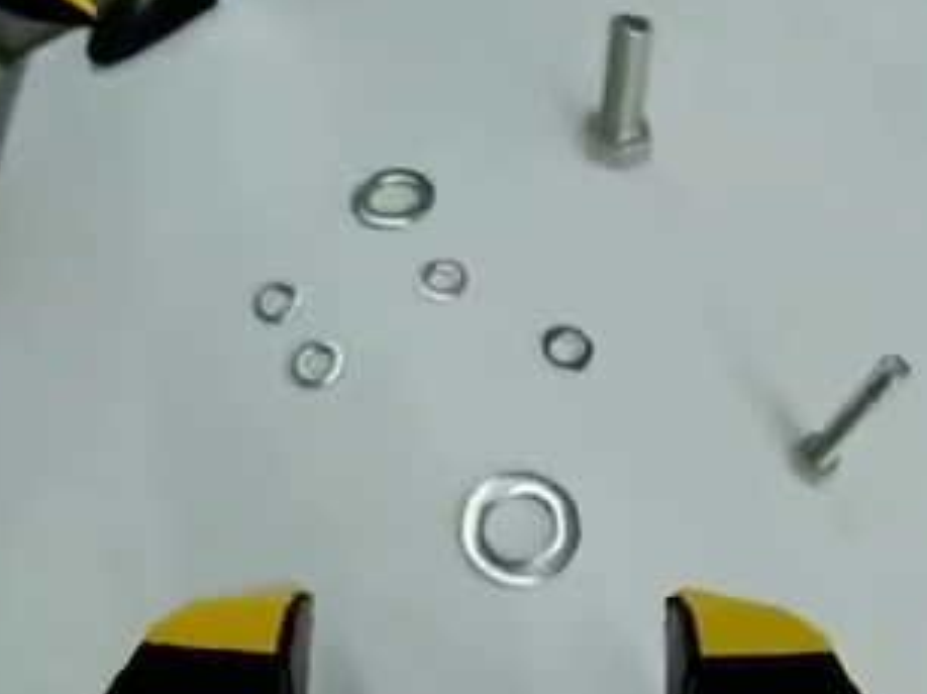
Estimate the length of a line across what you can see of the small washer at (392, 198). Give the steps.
Physical size: about 3.5 cm
Opposite edges: (357, 216), (427, 181)
Size in the image = sqrt((427 - 357)^2 + (216 - 181)^2) = 78 px
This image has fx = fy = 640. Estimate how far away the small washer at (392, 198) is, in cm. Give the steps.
Depth = focal length * physical size / size in the image = 640 * 3.5 / 78 = 28.7 cm
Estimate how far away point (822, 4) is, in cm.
40.0
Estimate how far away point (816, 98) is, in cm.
31.5
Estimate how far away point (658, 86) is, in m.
0.322
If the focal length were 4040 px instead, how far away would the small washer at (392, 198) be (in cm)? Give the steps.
Depth = focal length * physical size / size in the image = 4040 * 3.5 / 78 = 181.3 cm
